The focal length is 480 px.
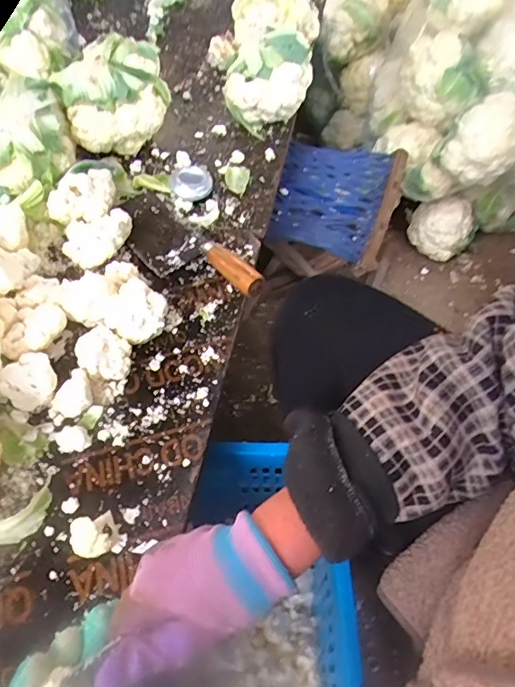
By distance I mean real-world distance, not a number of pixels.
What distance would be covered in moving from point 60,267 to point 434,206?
2.750 feet

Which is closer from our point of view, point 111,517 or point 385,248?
point 111,517

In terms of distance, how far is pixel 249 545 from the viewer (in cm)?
32.5

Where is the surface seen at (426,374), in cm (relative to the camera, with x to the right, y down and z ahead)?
(12.5, 2.3, 35.8)

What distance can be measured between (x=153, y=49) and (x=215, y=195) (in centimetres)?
28.4

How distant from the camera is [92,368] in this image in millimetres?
534

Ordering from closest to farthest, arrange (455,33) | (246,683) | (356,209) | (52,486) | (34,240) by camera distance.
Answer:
(52,486) < (246,683) < (34,240) < (356,209) < (455,33)

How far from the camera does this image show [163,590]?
306 millimetres

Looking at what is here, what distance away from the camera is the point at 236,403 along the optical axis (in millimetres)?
967

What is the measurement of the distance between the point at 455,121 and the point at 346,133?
19.19 inches

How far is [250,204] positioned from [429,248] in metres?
0.597

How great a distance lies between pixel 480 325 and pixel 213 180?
561 millimetres

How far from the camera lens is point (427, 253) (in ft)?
3.916

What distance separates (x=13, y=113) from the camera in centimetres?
69.6

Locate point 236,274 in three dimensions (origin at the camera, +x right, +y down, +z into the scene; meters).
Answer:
(-0.026, -0.088, 0.620)

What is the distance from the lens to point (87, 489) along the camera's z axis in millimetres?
484

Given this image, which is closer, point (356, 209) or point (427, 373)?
point (427, 373)

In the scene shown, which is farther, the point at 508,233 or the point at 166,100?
the point at 508,233

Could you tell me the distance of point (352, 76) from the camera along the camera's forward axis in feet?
4.994

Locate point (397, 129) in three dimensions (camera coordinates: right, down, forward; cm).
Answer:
(32.4, -49.6, 112.4)

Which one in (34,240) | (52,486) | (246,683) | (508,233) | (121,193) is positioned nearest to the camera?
(52,486)

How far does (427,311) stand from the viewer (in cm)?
114.8

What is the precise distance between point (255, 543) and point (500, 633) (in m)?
0.151
